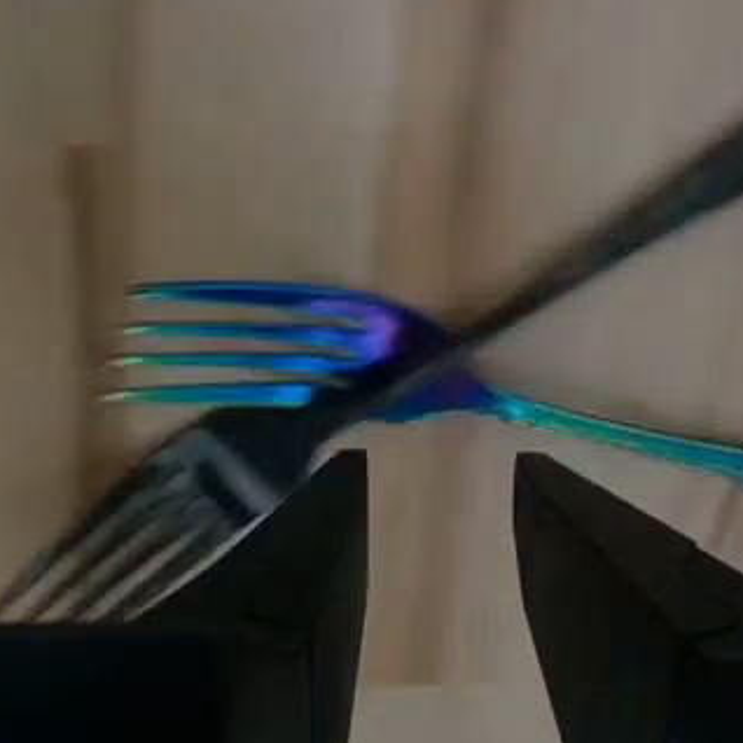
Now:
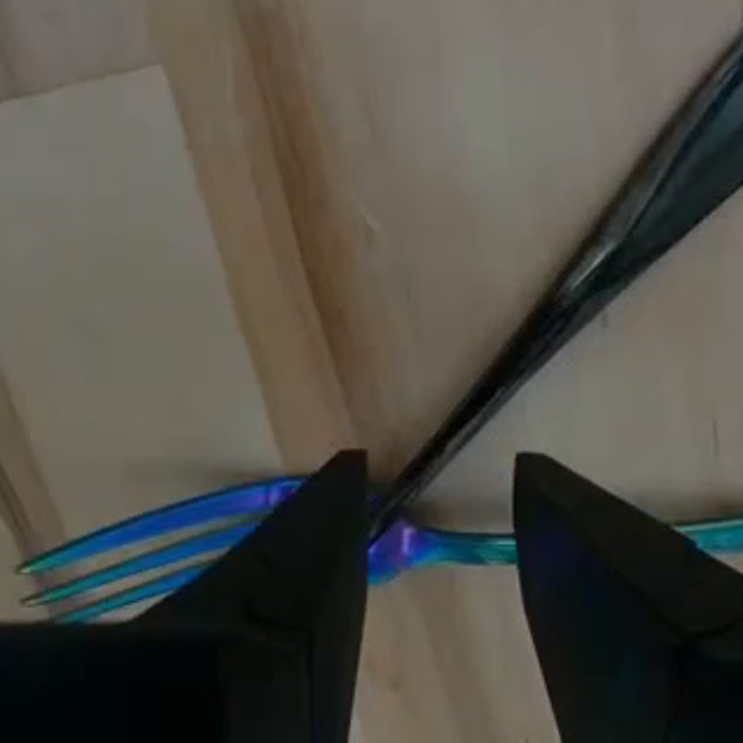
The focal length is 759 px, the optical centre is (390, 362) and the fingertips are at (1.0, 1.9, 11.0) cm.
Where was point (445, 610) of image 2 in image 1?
[457, 454]
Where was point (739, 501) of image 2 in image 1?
[722, 431]
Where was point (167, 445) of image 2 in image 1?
[271, 226]
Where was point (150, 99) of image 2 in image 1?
out of view
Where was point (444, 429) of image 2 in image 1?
[506, 307]
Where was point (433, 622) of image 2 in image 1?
[442, 461]
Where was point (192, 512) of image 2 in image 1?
[272, 300]
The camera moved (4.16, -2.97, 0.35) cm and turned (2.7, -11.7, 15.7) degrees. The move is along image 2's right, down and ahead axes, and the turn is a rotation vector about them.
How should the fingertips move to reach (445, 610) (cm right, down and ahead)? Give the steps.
Match in image 1: (457, 454)
Lens distortion: small
Without the rotation = (457, 454) rotated by (-2.7, 11.7, -15.7) degrees = (646, 450)
Shift in x = 646 - 445 = 201 px
Pixels from centre = 646 - 390 = 256 px
Depth = (focal length * move right - pixels from centre * move ahead) / shift = (759 * 4.16 - 256 * 0.35) / 201 = (3157.44 - 89.6) / 201 = 3067.84 / 201 = 15.3 cm
Right of the camera = (x - centre x) * depth / focal length = (445 - 390) * 15.3 / 759 = 1.1 cm
Down from the camera = (y - centre y) * depth / focal length = (610 - 362) * 15.3 / 759 = 5.0 cm
Offset = (right, down, depth) - fingertips = (1.1, 5.0, 15.3) - (1.0, 1.9, 11.0) = (0.1, 3.1, 4.3) cm
Between the fingers? no
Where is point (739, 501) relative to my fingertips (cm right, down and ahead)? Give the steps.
Match in image 1: (722, 431)
Lens distortion: small
Without the rotation = (722, 431) rotated by (-2.7, 11.7, -15.7) degrees = (940, 350)
Shift in x = 940 - 739 = 201 px
Pixels from centre = 940 - 390 = 550 px
Depth = (focal length * move right - pixels from centre * move ahead) / shift = (759 * 4.16 - 550 * 0.35) / 201 = (3157.44 - 192.5) / 201 = 2964.94 / 201 = 14.8 cm
Right of the camera = (x - centre x) * depth / focal length = (739 - 390) * 14.8 / 759 = 6.8 cm
Down from the camera = (y - centre y) * depth / focal length = (501 - 362) * 14.8 / 759 = 2.7 cm
Offset = (right, down, depth) - fingertips = (6.8, 2.7, 14.8) - (1.0, 1.9, 11.0) = (5.8, 0.8, 3.8) cm
Between the fingers? no
